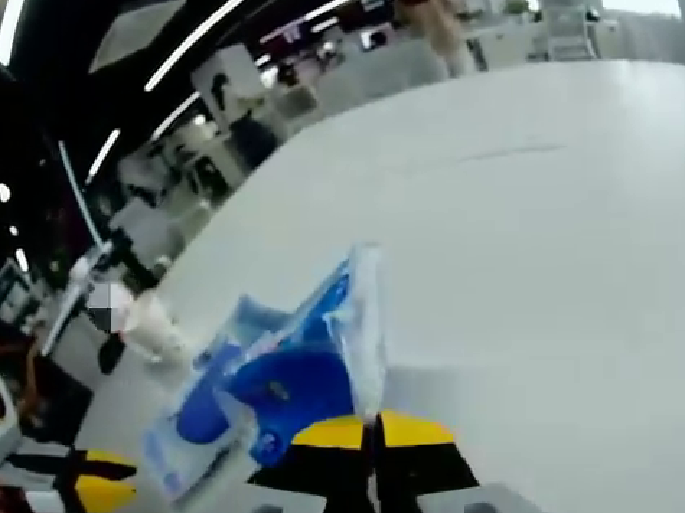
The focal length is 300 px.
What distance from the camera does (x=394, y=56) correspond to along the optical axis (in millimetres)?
948

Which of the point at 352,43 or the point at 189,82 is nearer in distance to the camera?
the point at 352,43

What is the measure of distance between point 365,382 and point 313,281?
0.22 m

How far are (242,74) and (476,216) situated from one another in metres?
3.90

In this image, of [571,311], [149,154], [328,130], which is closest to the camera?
[571,311]

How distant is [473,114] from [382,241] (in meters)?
0.36

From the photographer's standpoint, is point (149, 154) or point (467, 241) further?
point (149, 154)

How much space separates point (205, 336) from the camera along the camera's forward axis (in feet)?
1.13

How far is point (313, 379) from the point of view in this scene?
141 millimetres

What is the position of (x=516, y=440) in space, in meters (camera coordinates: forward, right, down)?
(0.125, 0.095, 0.100)

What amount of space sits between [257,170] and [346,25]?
2840 millimetres

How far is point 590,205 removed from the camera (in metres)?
0.21

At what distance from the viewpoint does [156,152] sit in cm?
356.7

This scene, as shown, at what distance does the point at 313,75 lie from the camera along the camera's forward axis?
8.501 ft

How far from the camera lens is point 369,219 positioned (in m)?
0.36

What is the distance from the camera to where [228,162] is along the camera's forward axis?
3.63m

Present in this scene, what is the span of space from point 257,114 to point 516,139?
3385 millimetres

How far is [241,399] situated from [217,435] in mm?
83

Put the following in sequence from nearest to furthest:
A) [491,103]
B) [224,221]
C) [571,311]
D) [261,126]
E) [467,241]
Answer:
[571,311], [467,241], [491,103], [224,221], [261,126]

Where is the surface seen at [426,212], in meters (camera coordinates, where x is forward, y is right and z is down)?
(0.321, 0.090, -0.049)

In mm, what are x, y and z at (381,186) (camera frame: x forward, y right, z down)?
(414, 53, -97)

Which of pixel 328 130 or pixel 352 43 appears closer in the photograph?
pixel 328 130

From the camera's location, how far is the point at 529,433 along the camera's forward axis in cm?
12.4
